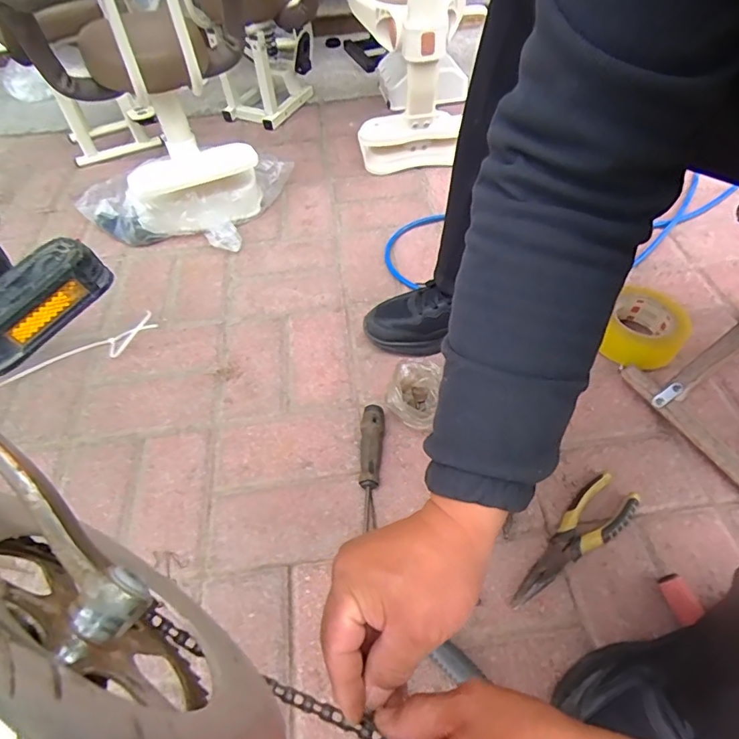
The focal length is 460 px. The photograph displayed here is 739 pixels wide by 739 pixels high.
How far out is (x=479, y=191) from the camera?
308 mm

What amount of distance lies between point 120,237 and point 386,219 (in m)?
0.510

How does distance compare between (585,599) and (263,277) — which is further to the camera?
(263,277)

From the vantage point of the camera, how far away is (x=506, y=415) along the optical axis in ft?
0.921

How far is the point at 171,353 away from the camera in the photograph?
716 mm

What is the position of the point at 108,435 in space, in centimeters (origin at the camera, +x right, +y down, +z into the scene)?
(-35.8, 9.0, 63.1)

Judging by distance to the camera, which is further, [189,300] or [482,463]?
[189,300]

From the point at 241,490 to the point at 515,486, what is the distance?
39.6 cm

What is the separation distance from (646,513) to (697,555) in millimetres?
61

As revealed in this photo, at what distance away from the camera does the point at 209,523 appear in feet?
1.822

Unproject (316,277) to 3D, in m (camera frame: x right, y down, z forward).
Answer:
(-0.091, -0.160, 0.802)

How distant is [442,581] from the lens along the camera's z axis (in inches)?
10.57

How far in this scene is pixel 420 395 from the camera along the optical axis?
63.3 cm

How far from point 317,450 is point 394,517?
0.436ft

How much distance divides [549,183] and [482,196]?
0.148 feet

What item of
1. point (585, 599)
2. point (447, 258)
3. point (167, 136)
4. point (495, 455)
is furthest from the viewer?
point (167, 136)

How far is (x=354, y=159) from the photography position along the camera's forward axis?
3.426 ft

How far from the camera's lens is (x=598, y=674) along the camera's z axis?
40.9 centimetres

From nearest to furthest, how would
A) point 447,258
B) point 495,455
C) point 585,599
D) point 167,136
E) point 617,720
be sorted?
point 495,455
point 617,720
point 585,599
point 447,258
point 167,136

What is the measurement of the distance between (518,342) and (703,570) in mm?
420

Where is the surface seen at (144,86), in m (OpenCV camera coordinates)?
(-0.328, -0.413, 0.673)

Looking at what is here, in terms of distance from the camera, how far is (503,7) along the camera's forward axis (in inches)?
16.63

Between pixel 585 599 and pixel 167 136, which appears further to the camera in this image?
pixel 167 136
